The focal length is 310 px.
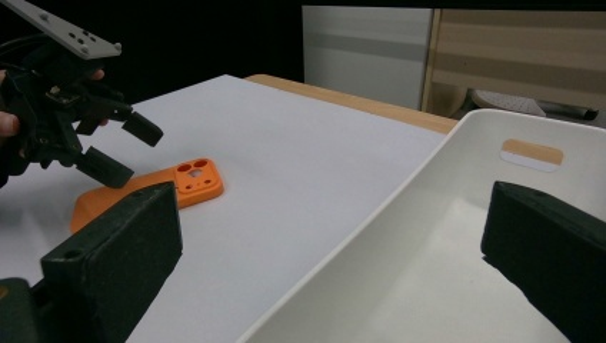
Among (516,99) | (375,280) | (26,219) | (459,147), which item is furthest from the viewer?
(516,99)

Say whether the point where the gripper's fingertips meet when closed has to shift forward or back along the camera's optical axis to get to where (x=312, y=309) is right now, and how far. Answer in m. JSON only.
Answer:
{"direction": "forward", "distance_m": 0.027}

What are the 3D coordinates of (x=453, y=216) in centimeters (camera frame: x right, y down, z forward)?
(13.8, 4.1, 28.1)

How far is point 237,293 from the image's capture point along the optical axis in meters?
0.234

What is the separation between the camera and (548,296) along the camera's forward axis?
73mm

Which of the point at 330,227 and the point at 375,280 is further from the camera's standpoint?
the point at 330,227

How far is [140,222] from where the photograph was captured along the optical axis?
0.234 feet

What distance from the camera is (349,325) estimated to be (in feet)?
0.598

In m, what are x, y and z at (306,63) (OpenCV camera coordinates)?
(0.025, -0.646, 1.864)

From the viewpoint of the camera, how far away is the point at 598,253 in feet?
0.201

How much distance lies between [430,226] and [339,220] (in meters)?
0.080

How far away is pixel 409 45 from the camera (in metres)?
1.435

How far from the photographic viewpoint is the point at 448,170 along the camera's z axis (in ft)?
0.800

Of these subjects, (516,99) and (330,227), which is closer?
(330,227)

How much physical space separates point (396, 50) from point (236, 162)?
133.5cm

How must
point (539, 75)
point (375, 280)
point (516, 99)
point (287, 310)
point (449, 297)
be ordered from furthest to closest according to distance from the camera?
point (516, 99) → point (539, 75) → point (449, 297) → point (375, 280) → point (287, 310)

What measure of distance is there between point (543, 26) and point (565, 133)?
121.7cm

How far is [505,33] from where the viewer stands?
47.07 inches

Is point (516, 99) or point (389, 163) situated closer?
point (389, 163)

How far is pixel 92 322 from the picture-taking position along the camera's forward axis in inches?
2.22

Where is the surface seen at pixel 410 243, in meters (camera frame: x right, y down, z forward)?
(0.080, 0.053, 0.228)

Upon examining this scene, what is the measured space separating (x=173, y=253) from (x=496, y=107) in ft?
6.496

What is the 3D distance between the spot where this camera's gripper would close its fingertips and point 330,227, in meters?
0.180

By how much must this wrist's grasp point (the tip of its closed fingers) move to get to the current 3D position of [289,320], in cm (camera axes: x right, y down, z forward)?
(-1.4, 5.5, 1.5)

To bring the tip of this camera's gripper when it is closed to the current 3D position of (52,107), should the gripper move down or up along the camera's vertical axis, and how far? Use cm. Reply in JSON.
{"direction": "up", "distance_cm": 6.1}

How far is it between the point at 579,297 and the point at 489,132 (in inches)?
8.79

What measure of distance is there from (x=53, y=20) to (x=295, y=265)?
28.2cm
